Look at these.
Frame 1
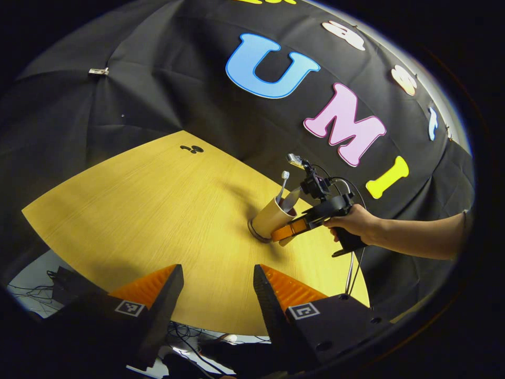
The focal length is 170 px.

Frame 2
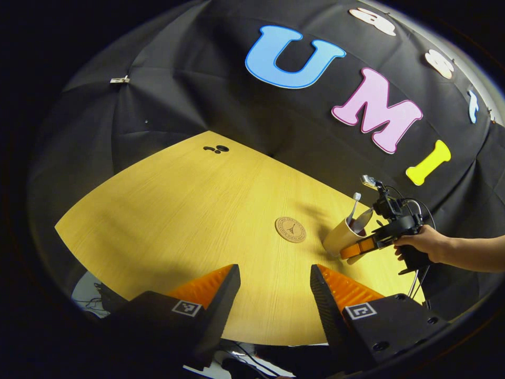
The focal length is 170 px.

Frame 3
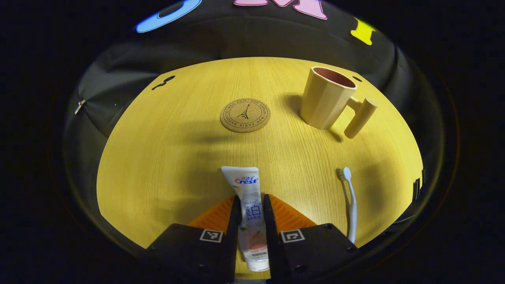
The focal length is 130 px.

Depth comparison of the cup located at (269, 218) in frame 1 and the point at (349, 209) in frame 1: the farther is the cup located at (269, 218) in frame 1.
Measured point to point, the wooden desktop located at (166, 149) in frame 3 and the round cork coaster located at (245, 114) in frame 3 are 16 cm apart.
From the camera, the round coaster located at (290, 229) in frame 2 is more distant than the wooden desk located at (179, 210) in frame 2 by 8 cm.
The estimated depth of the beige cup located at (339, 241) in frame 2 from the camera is 36 cm.
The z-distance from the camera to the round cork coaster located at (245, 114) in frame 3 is 22 cm.
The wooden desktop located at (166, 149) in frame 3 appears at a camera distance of 18 cm.
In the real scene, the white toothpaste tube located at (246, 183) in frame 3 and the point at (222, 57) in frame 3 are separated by 58 cm, point to point.
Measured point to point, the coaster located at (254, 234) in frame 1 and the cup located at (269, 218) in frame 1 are 6 cm apart.
